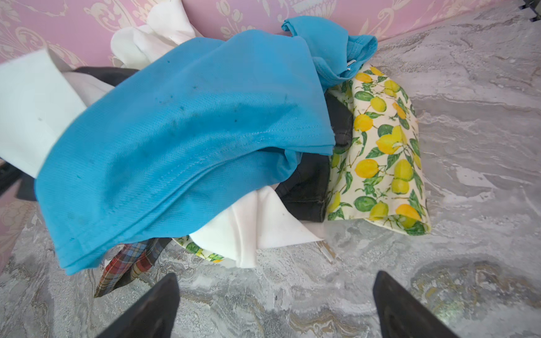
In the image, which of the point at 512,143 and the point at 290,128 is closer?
the point at 290,128

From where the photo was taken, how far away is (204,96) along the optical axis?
0.530ft

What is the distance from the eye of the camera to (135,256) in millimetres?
328

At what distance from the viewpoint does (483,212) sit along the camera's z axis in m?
0.222

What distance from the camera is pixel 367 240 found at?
254 millimetres

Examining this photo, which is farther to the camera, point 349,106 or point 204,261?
point 204,261

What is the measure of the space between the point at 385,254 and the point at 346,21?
35.3 centimetres

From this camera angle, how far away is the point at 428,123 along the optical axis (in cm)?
27.9

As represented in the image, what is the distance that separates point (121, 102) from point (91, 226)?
0.293 ft

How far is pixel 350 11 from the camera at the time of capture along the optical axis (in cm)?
34.2

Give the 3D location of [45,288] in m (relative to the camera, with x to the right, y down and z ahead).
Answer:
(-0.465, 0.230, 0.442)

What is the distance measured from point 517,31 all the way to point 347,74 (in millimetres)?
252

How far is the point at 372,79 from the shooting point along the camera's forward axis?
10.74 inches

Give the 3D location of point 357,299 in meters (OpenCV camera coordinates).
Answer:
(0.098, 0.138, 0.235)

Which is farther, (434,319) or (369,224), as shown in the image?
(369,224)

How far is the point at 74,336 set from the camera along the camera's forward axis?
36.6cm

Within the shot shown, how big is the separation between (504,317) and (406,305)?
220 mm

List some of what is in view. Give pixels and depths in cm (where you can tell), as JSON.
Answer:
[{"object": "plaid cloth", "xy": [127, 266], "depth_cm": 33.0}, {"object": "lemon-print cloth", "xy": [383, 150], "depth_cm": 23.0}, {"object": "blue cloth", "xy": [185, 138], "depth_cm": 15.8}, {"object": "white cloth", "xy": [264, 228]}]
